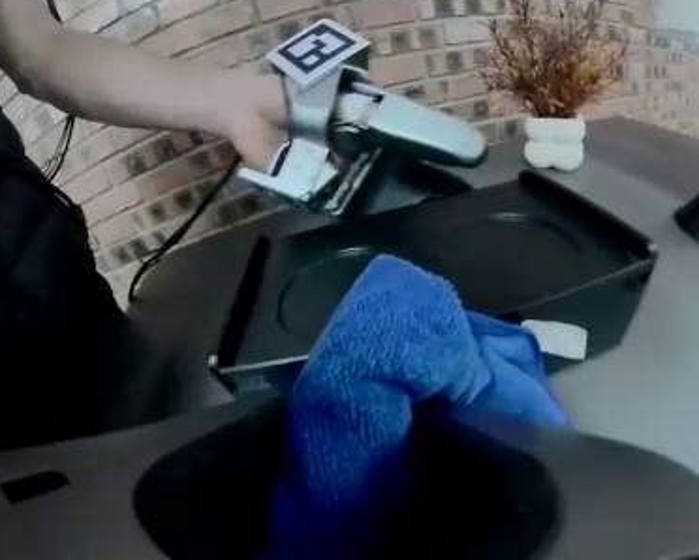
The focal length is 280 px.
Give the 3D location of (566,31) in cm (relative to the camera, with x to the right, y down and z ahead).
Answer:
(26.9, -29.3, 21.9)

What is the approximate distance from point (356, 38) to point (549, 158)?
0.355 m

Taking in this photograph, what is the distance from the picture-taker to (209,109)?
19.4cm

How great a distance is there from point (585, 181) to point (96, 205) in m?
0.939

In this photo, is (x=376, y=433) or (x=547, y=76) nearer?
(x=376, y=433)

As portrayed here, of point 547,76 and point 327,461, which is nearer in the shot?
point 327,461

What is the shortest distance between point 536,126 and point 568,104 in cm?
5.8

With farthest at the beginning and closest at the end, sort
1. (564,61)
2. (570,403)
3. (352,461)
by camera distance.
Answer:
(564,61) > (570,403) > (352,461)

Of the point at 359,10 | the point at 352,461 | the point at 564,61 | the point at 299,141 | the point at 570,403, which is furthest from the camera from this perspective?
the point at 359,10

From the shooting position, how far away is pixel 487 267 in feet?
0.496

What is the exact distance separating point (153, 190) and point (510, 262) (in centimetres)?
66.4

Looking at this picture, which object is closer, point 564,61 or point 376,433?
point 376,433

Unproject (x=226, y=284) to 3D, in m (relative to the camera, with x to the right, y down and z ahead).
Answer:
(-0.156, 0.008, 0.342)

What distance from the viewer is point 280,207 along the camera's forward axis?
2.003ft

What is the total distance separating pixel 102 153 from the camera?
445mm

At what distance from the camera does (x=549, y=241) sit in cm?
15.3

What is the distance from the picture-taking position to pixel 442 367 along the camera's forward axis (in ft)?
0.289

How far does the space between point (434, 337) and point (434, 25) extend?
0.672 meters

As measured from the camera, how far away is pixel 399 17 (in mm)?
429

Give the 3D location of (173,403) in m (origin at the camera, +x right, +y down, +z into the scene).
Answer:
(-0.152, 0.110, 0.215)

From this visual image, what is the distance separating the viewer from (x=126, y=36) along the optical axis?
0.336 meters

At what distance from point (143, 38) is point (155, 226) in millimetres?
401

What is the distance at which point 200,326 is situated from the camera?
290mm
